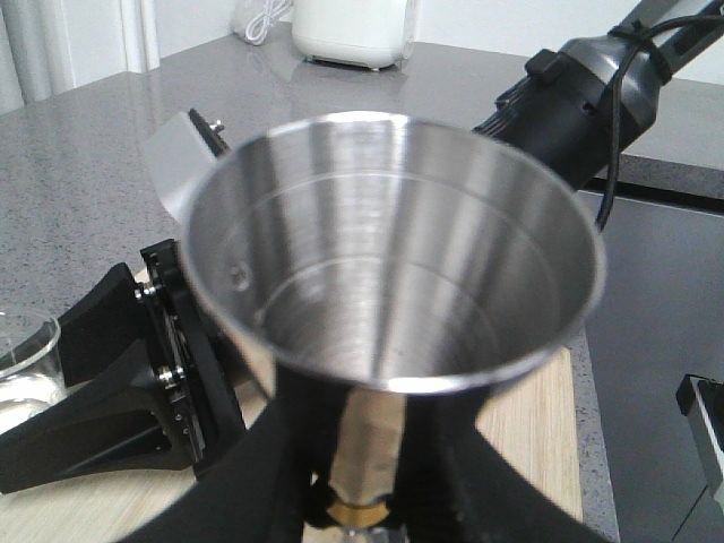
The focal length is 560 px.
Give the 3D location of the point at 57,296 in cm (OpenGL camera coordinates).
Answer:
(-20.0, -3.1, -36.8)

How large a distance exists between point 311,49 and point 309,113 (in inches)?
10.30

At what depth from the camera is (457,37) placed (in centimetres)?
114.2

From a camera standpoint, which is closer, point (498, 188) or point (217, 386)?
point (498, 188)

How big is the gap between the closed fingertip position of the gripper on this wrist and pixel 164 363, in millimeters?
123

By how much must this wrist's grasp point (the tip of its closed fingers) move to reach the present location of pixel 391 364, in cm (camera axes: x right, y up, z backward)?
(0.6, 0.9, 0.0)

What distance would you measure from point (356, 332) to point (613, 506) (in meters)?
0.225

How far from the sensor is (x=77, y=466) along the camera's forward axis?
0.719 feet

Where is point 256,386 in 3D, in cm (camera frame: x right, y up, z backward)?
(-5.7, -7.4, -30.1)

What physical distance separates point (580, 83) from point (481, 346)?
0.199 m

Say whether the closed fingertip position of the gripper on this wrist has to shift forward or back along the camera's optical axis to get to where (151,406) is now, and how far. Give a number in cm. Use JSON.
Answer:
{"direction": "forward", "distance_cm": 8.7}

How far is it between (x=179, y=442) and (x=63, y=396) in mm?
77

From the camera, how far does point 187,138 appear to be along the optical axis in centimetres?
19.9

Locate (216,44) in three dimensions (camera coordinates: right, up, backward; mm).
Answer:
(-277, 386, -1062)

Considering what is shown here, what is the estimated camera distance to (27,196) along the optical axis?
0.479 meters

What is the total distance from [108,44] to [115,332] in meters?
0.646

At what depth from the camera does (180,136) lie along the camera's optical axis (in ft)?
0.657

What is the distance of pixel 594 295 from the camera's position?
0.070 metres

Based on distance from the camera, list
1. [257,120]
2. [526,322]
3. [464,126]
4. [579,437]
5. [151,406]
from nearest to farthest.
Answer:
1. [526,322]
2. [151,406]
3. [579,437]
4. [257,120]
5. [464,126]

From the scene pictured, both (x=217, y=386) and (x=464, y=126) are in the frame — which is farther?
(x=464, y=126)

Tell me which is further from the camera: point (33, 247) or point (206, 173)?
point (33, 247)

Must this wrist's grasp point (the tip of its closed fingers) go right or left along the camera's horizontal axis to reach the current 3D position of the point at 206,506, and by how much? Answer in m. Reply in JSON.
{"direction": "left", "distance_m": 0.018}

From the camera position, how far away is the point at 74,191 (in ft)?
1.630

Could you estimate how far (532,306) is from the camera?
0.088 m

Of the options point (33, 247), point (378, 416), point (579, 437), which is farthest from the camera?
point (33, 247)

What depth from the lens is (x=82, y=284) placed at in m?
0.382
